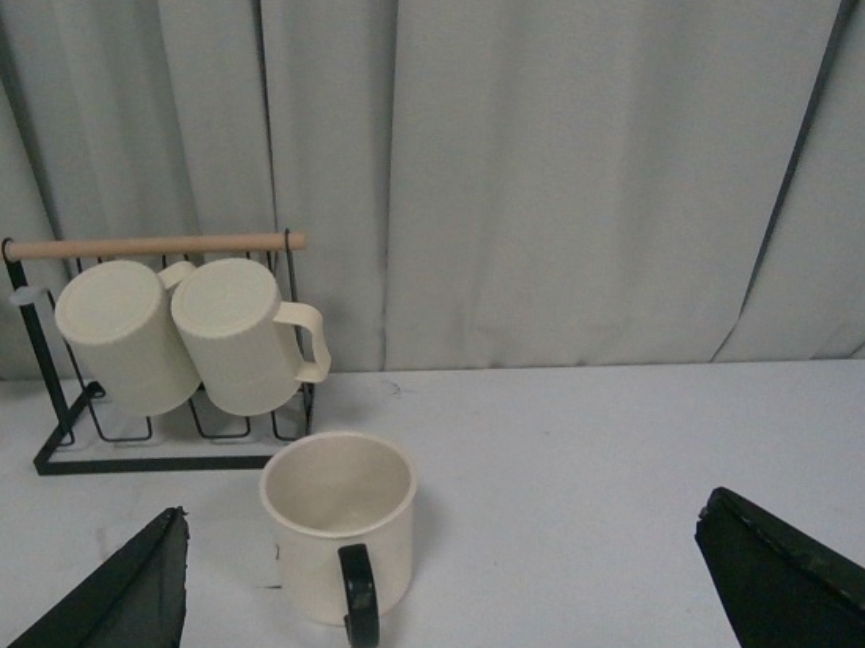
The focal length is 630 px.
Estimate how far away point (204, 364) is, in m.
0.449
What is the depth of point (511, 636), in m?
0.383
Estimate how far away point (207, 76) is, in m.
0.466
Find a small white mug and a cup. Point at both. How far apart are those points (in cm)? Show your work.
Small white mug: at (232, 316), depth ≈ 42.5 cm
Cup: at (337, 492), depth ≈ 43.2 cm
Offset in the image plane ≈ 14.0 cm
Depth offset = 43.2 - 42.5 = 0.7 cm
Total distance = √(offset in the image plane² + depth offset²) = √(14.0² + 0.7²) = 14.0 cm
